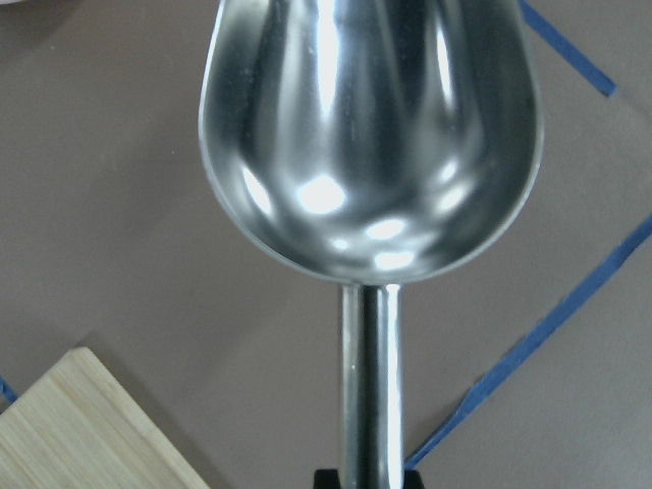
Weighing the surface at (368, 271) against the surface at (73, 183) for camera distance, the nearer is the surface at (368, 271).
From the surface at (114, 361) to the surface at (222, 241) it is 9.8 cm.
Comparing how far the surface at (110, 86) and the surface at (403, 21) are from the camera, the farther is the surface at (110, 86).
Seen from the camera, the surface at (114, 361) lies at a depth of 28.8 cm.
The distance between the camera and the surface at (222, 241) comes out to 29.2 cm.
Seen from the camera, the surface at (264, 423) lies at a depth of 28.1 cm.
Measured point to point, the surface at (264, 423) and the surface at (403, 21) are 23.1 cm apart.
